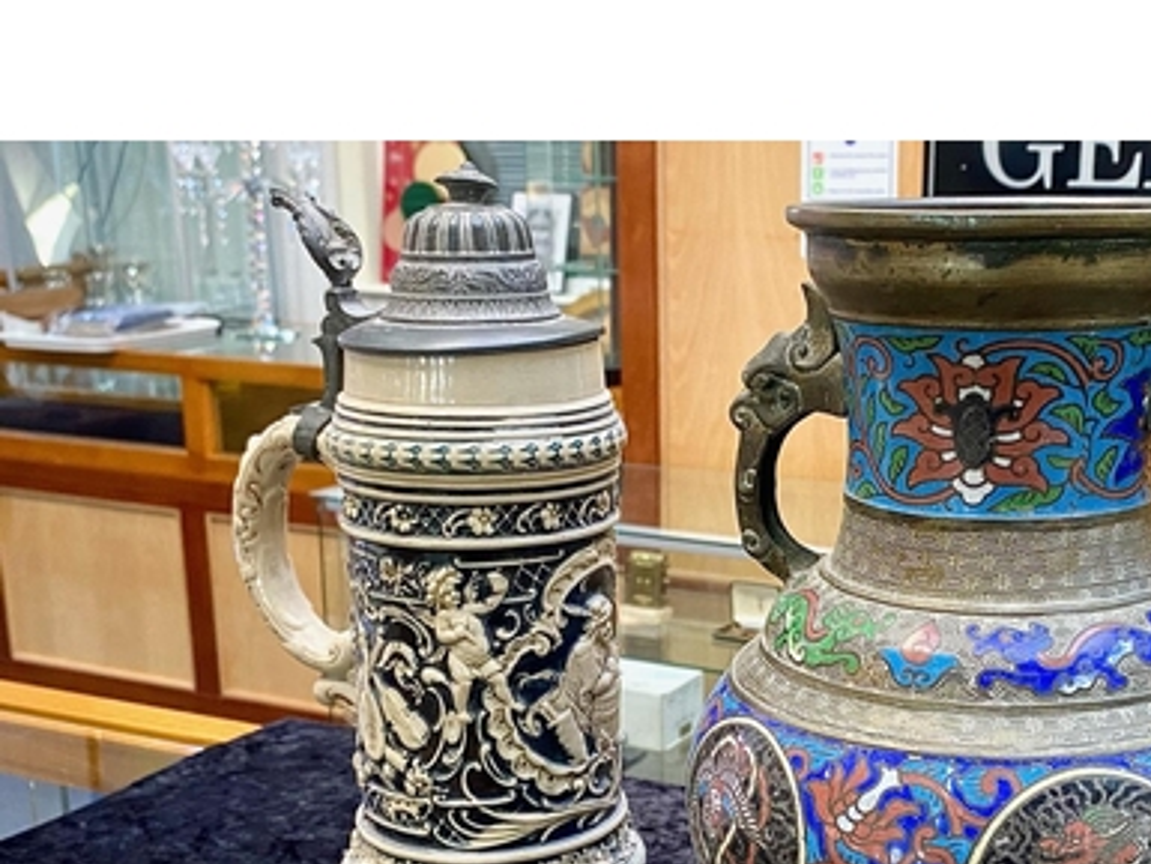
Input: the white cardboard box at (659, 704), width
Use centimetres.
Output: 4.2cm.
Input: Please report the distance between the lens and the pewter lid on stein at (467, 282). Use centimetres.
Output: 94.1cm.
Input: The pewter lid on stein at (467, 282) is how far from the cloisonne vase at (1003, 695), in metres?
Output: 0.261m.
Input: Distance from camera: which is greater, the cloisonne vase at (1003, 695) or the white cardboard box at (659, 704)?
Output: The white cardboard box.
